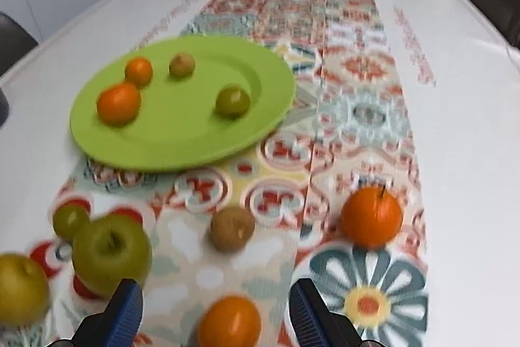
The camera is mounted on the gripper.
Q: Which way, up or down in the image, would the green plate at pixel [158, 145] have to slide to end up at the kiwi?
A: down
Q: With the green plate at pixel [158, 145] as the destination, does the yellow pear travel closer to the camera or farther from the camera?
A: farther
Q: The yellow pear stays where it is. Does the green apple need to be moved left or right to reach it?
A: left
Q: If the robot picked up the green plate at pixel [158, 145] and carried it to the green apple, would that object end up farther from the camera or closer to it than where it started?
A: closer
